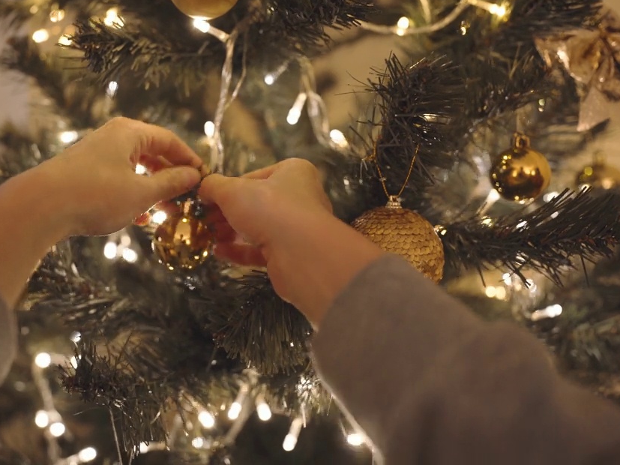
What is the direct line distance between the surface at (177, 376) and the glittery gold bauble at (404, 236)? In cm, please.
26.5 centimeters
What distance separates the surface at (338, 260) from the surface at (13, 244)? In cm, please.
24.0 centimeters
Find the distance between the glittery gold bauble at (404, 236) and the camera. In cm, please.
60.2 centimeters
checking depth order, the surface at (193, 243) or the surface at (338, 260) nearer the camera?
the surface at (338, 260)
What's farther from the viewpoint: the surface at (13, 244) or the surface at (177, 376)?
the surface at (177, 376)
